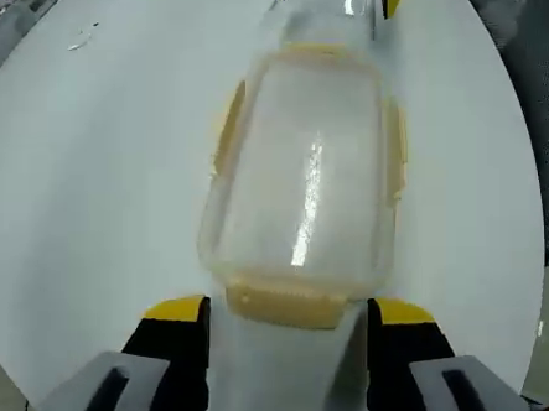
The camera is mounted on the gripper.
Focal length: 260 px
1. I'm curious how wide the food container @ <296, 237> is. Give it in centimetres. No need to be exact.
12cm
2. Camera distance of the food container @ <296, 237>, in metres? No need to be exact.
Roughly 0.15m from the viewpoint.
